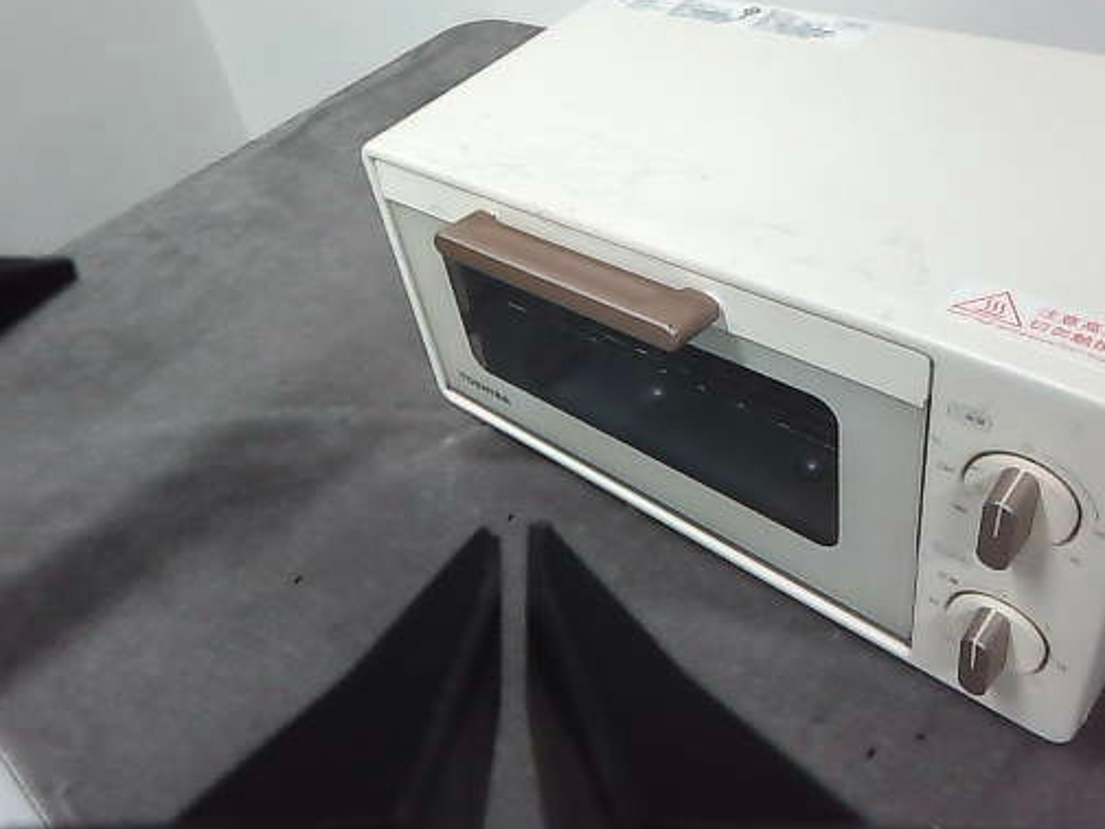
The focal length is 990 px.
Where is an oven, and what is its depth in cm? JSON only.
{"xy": [775, 312], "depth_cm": 35.4}
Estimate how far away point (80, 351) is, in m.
0.756
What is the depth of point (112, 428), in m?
0.678
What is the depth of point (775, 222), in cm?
37.8
